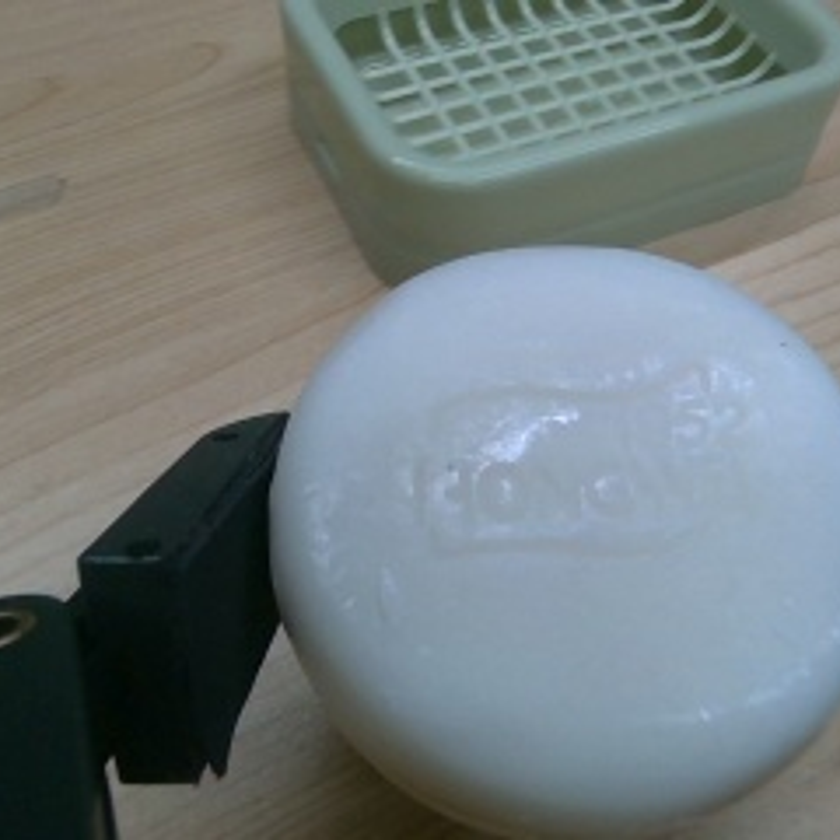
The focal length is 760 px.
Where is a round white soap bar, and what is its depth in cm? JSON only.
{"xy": [582, 519], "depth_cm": 7.3}
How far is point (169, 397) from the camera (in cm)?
15.1
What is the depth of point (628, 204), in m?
0.167
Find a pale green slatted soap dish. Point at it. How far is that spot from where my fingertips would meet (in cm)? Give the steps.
Where the fingertips would meet: at (548, 471), depth ≈ 11.4 cm
Pale green slatted soap dish: at (512, 120), depth ≈ 18.4 cm
Ahead = object depth - fingertip depth = 18.4 - 11.4 = 7.0 cm
Right of the fingertips ≈ -0.3 cm
Down from the fingertips ≈ -8.0 cm
Distance = √(ahead² + right² + down²) = √(7.0² + (-0.3)² + (-8.0)²) = 10.6 cm
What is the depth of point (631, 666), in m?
0.067
